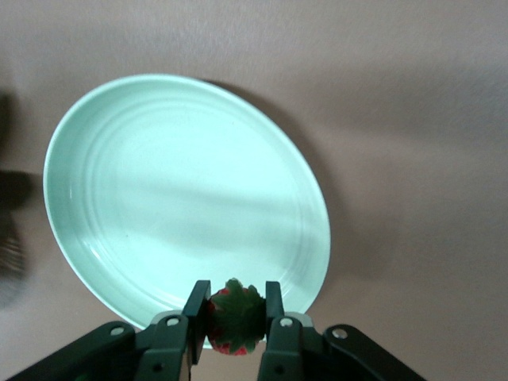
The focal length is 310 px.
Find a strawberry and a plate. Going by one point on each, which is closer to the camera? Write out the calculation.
Strawberry: at (236, 316), depth ≈ 13.3 cm
Plate: at (104, 159), depth ≈ 21.5 cm
Compare the depths: 13.3 < 21.5
Answer: strawberry
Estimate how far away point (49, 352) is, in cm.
34.0
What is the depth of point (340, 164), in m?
0.185
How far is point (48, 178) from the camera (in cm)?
20.7
